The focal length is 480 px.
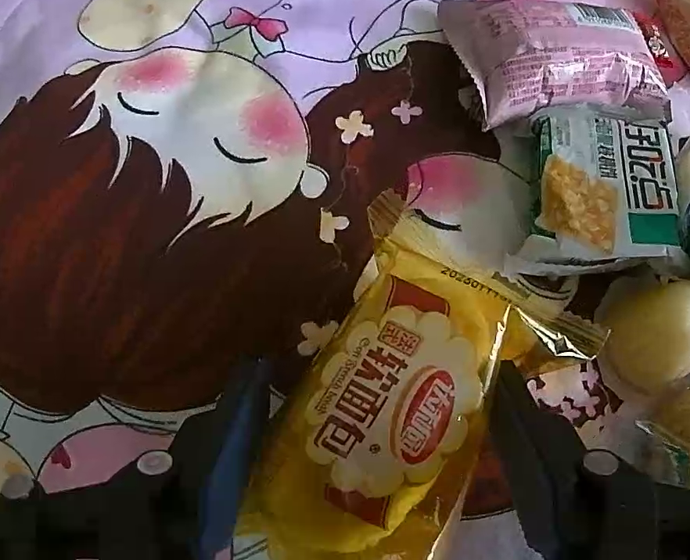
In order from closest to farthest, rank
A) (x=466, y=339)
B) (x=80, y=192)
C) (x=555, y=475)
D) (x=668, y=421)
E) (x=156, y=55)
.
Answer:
(x=555, y=475) < (x=466, y=339) < (x=668, y=421) < (x=80, y=192) < (x=156, y=55)

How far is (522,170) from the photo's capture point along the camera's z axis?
0.544ft

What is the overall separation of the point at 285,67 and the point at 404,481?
0.145 metres

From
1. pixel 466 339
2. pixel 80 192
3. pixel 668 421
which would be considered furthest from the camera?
pixel 80 192

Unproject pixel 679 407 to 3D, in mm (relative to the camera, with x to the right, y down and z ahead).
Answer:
(102, 41, 118)

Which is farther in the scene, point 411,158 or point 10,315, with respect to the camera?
point 411,158

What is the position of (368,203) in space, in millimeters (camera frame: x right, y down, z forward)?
(7, -25, 156)

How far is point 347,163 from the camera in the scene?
0.524 feet

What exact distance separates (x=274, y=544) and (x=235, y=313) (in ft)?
0.218

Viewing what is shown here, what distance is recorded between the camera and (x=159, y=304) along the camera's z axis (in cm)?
13.5

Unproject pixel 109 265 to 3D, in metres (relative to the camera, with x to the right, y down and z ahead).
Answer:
(-0.073, -0.004, 0.136)

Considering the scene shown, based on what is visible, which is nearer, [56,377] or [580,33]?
[56,377]

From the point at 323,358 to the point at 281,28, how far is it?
134 millimetres

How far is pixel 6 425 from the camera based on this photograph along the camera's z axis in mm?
114

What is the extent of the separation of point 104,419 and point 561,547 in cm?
11.7

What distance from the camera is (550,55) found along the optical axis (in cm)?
14.9

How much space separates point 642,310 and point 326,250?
0.102 meters

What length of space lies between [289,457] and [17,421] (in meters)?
0.089

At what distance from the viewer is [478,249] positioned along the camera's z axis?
153 millimetres

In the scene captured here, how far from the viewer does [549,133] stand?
0.148 m

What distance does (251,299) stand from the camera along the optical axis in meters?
0.140

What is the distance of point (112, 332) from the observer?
0.425 feet

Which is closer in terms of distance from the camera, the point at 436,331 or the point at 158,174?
the point at 436,331
